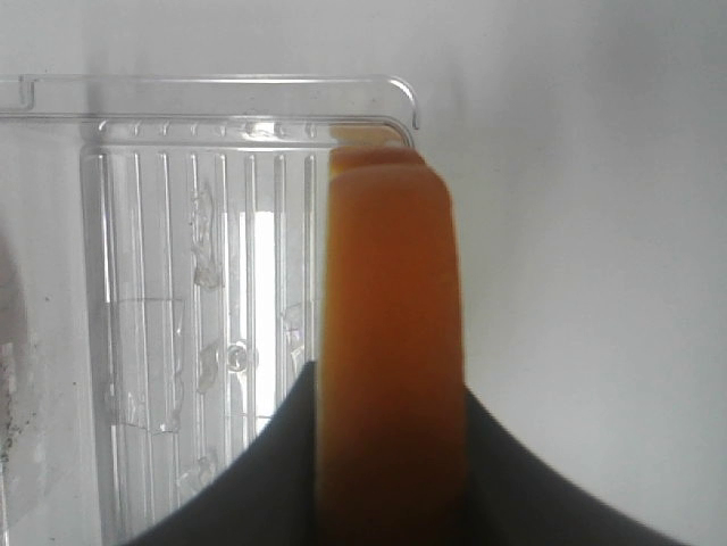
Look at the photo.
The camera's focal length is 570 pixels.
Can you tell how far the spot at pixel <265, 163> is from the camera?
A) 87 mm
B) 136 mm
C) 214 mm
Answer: C
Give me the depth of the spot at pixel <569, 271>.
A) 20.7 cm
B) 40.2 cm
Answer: A
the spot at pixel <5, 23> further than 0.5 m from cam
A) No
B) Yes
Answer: A
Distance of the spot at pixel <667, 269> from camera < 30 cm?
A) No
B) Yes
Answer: B
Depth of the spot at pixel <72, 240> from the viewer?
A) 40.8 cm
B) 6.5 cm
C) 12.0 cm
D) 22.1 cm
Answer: D
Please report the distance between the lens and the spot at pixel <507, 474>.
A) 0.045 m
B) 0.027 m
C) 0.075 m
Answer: C
